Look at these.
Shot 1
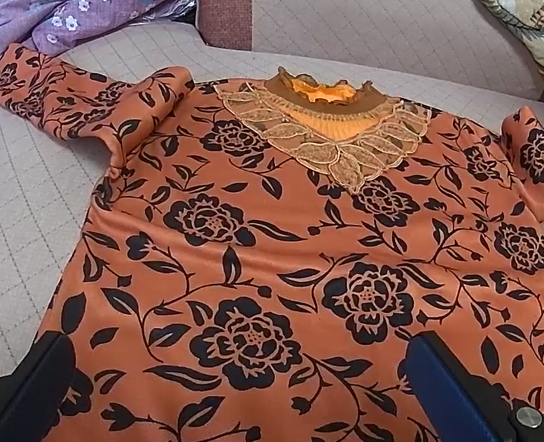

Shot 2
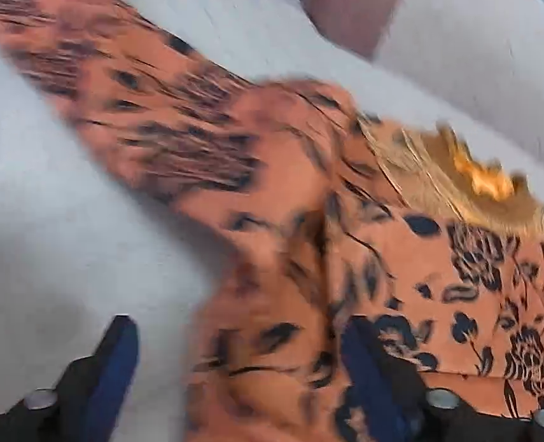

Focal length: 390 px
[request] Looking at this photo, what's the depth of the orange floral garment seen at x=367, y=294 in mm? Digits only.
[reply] 206
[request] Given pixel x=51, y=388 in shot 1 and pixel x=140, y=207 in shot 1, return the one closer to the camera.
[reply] pixel x=51, y=388 in shot 1
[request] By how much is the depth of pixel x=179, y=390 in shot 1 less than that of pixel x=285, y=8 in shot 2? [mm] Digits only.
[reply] 177
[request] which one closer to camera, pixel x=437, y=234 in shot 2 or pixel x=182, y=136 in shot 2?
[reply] pixel x=182, y=136 in shot 2
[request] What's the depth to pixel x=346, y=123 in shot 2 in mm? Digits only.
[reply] 256
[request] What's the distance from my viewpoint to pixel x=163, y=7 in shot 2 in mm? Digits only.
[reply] 330
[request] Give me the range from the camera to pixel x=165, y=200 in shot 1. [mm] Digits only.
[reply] 350
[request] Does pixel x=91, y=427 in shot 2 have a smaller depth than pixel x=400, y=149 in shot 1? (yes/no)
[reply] Yes.
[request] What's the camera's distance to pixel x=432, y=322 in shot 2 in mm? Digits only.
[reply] 215
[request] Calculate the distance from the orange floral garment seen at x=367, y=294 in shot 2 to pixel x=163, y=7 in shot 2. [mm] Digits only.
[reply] 317
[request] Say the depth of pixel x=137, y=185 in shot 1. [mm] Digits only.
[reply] 358
